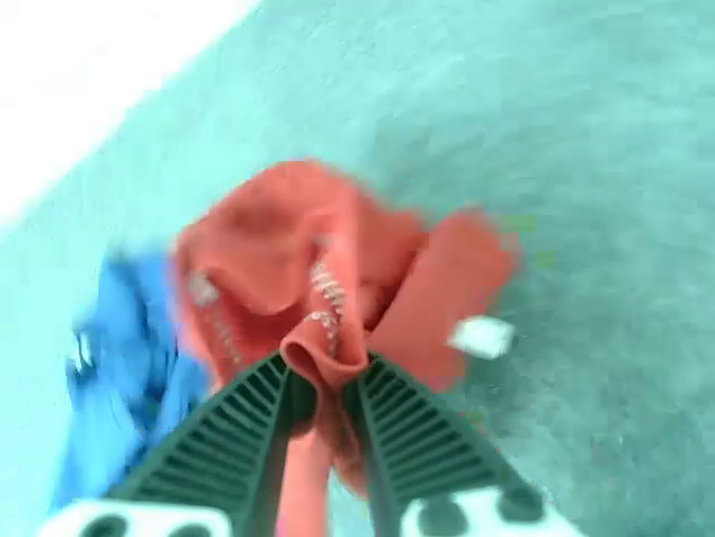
Operator: Is pixel (396,62) less than 0.8 m out from the lens?
Robot: yes
Operator: Give me the range from the camera to pixel (539,242). In m, please. Tell me briefly.
Robot: Pixel (539,242) lies at roughly 0.316 m from the camera.
Operator: I'm trying to figure out if pixel (401,192) or pixel (554,471) is closer to the camera. Which? Tell me briefly.
Robot: Of pixel (401,192) and pixel (554,471), nearest the camera position is pixel (554,471).
